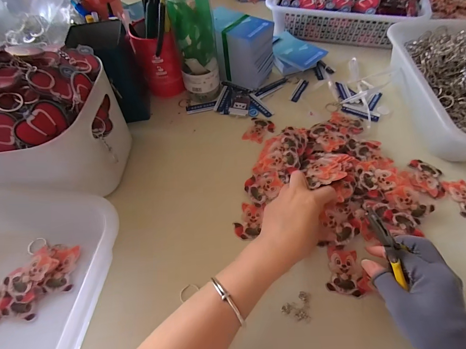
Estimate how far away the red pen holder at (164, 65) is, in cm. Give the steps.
Opposite edges: (143, 19), (167, 97)
Physical size ≈ 16.5 cm
Apparent size = sqrt((167 - 143)^2 + (97 - 19)^2) = 82 px
Focal length ≈ 240 px
Depth = focal length * physical size / apparent size = 240 * 16.5 / 82 = 48.3 cm
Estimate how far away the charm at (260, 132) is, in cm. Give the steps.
Opposite edges: (242, 138), (274, 124)
Physical size ≈ 6.7 cm
Apparent size = sqrt((274 - 242)^2 + (138 - 124)^2) = 35 px
Depth = focal length * physical size / apparent size = 240 * 6.7 / 35 = 45.9 cm
